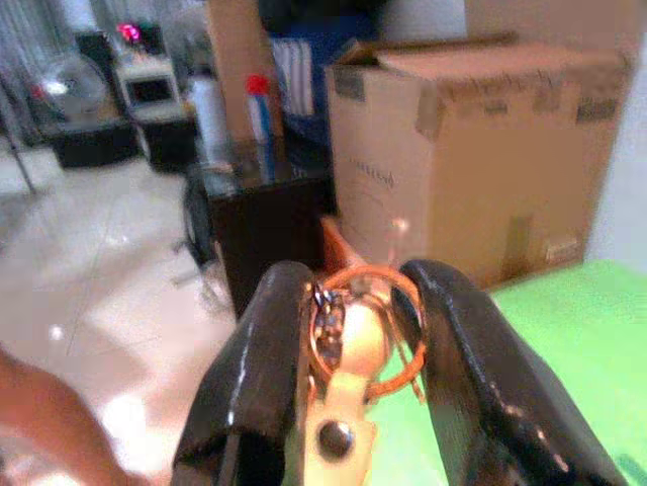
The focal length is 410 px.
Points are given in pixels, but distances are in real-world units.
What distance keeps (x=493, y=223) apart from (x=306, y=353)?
57.8 cm

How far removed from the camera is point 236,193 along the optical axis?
0.876 m

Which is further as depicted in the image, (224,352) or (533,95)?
(533,95)

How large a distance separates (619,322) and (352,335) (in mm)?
604

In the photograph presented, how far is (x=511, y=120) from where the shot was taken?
0.525m

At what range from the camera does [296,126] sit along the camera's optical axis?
1.153 metres

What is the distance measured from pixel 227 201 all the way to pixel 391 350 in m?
0.825

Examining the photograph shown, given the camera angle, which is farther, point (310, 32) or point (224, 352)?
point (310, 32)

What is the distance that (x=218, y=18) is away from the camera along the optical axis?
1023mm

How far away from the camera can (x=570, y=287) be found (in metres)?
0.622

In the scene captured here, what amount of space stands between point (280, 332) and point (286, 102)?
1145 millimetres

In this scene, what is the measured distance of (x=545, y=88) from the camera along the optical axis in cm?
52.3

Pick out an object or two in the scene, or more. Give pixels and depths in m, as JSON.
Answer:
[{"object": "keys", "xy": [349, 345], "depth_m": 0.089}]

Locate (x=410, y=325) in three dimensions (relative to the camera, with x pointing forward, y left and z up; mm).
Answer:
(87, -18, -17)

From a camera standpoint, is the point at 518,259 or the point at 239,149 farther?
the point at 239,149

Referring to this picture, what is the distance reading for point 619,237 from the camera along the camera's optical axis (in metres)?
0.645

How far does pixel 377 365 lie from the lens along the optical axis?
0.087m

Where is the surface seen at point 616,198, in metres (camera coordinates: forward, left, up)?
(0.633, -0.449, 0.070)
